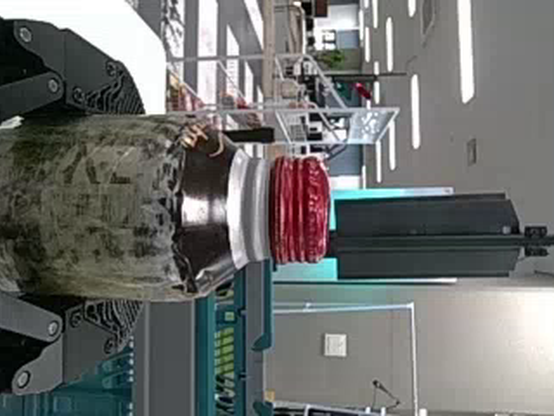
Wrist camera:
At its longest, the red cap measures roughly 4.0 centimetres.
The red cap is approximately 2.1 centimetres in width.
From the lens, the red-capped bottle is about 11.6 centimetres away.
